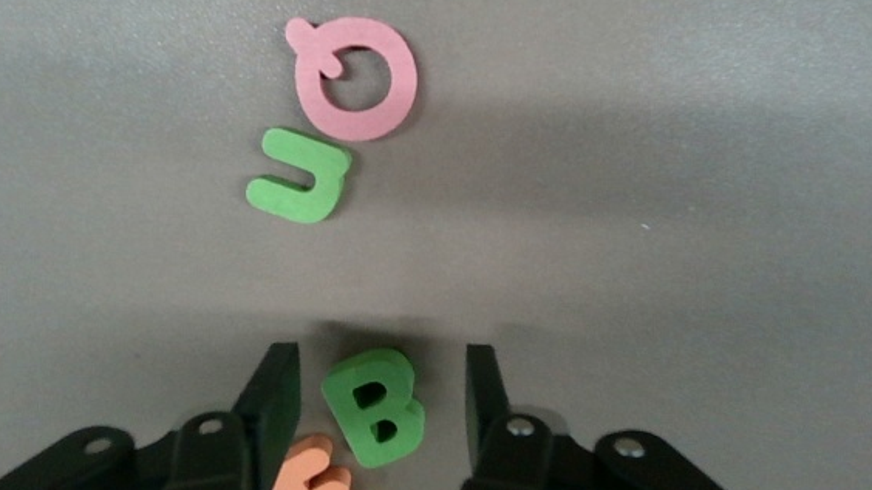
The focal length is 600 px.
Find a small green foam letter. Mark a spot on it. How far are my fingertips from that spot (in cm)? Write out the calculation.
Where the fingertips would meet: at (380, 398), depth ≈ 16.4 cm
Small green foam letter: at (376, 411), depth ≈ 17.2 cm
Ahead = object depth − fingertip depth = 17.2 − 16.4 = 0.8 cm
Right of the fingertips ≈ -0.2 cm
Down from the fingertips ≈ 0.7 cm
Distance = √(ahead² + right² + down²) = √(0.8² + (-0.2)² + 0.7²) = 1.1 cm
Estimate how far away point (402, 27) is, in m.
0.164
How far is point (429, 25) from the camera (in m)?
0.164
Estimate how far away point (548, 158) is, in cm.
16.9
